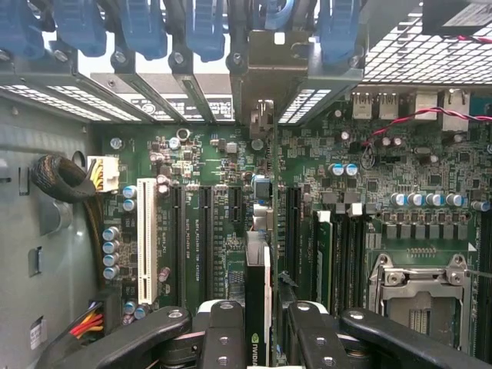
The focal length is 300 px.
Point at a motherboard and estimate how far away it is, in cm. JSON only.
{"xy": [378, 230], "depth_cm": 21.8}
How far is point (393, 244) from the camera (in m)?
0.219
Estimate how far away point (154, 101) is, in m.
0.148
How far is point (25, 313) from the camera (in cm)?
15.1
